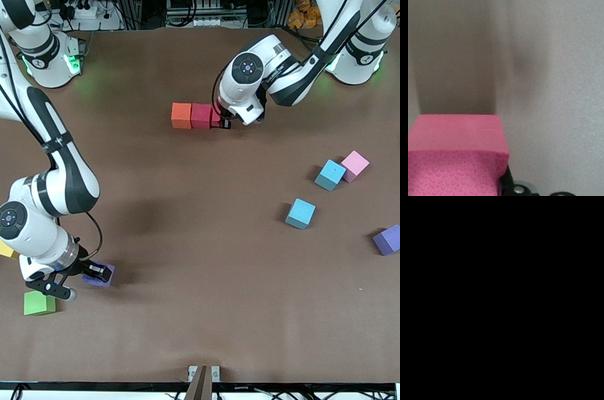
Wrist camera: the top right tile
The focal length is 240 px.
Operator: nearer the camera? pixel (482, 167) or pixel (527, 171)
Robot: Pixel (482, 167) is nearer the lens.
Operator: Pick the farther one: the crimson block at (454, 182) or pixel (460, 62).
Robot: Probably pixel (460, 62).
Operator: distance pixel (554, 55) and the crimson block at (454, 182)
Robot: 11.1 centimetres
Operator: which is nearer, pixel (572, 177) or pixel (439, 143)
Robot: Pixel (439, 143) is closest.
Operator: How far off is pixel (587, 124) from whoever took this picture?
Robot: Looks like 18.9 centimetres.
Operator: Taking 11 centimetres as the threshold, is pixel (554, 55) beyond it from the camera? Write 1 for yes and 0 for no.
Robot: 1
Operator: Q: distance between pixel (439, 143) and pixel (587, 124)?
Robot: Straight line: 11.4 centimetres.
